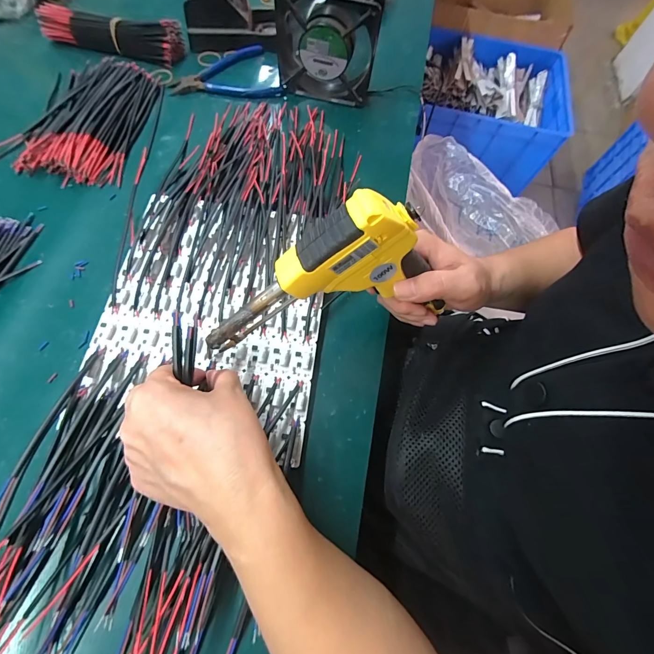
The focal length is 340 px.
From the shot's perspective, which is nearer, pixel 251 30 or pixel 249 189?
pixel 249 189

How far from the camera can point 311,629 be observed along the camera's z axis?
0.592 ft

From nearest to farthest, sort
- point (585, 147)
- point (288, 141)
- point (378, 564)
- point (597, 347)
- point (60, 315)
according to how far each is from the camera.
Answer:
1. point (597, 347)
2. point (60, 315)
3. point (378, 564)
4. point (288, 141)
5. point (585, 147)

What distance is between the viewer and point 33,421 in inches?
10.80

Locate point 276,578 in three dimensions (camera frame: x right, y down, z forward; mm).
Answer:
(-27, 128, 181)

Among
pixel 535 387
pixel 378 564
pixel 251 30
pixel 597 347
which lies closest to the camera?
pixel 597 347

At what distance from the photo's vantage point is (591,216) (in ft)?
1.084

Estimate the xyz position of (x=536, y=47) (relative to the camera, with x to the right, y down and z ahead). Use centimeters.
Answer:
(83.3, -112.4, 135.9)

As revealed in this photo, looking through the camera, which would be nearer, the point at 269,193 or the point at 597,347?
the point at 597,347

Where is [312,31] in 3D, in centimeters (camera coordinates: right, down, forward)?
(-1.8, -34.5, 38.2)

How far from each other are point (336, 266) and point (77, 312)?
26.7cm

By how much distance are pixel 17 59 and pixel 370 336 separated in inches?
26.42

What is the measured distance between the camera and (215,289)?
0.317 m

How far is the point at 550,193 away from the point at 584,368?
67.56 inches

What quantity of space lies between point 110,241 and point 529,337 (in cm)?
39.7

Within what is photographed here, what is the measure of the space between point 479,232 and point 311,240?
0.661 metres

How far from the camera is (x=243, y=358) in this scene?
0.296 m

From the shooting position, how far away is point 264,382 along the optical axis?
0.958ft

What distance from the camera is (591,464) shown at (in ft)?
0.589

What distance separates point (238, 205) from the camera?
34.8 cm

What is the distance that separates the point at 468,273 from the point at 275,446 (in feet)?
0.650

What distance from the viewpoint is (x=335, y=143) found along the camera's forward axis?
1.398ft

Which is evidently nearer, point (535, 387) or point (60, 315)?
point (535, 387)
